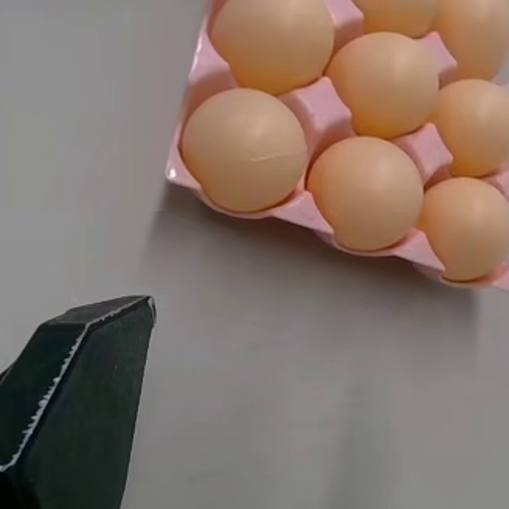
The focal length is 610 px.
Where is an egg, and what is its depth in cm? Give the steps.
Pixel: (242, 145)
Opposite edges: (200, 106), (289, 195)
Apparent size = √((289 − 200)² + (195 − 106)²) = 126 px
Actual size ≈ 4.0 cm
Distance from the camera = focal length × actual size ÷ apparent size = 610 × 4.0 ÷ 126 = 19.4 cm
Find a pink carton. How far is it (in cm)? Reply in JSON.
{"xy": [326, 118], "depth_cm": 21.4}
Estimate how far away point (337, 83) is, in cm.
22.2
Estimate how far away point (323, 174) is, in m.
0.21
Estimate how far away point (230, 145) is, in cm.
18.7
